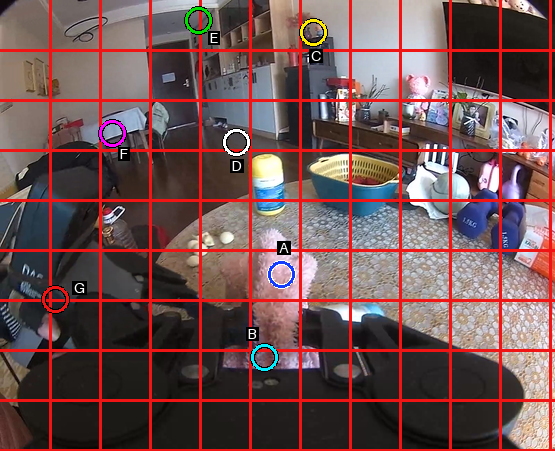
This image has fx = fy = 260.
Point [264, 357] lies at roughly 0.10 m from the camera.
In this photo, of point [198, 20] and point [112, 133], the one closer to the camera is point [112, 133].
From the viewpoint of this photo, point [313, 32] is 2.19 m away.
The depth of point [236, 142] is 3.33 m.
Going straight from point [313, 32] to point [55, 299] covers 3.16 m.
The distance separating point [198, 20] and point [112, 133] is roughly 3.30 m.
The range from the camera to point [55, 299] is 0.11 m.
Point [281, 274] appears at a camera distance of 0.12 m.
